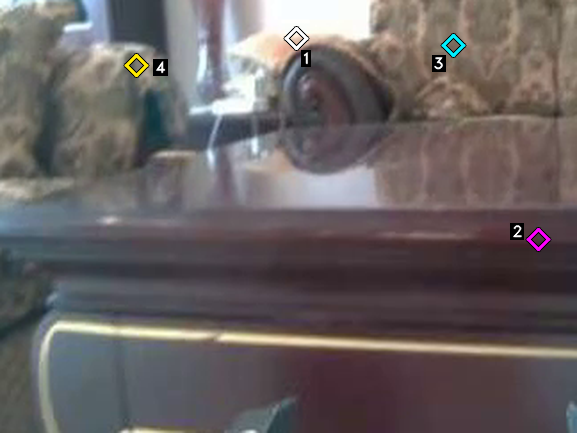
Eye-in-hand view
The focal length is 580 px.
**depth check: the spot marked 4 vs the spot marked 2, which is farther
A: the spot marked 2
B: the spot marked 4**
B: the spot marked 4

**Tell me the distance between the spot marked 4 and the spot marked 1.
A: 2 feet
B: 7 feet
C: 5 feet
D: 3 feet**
D: 3 feet

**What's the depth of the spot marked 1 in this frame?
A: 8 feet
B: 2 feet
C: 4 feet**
A: 8 feet

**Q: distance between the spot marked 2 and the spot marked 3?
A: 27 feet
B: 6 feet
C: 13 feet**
B: 6 feet

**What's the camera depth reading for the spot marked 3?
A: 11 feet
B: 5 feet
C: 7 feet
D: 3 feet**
C: 7 feet

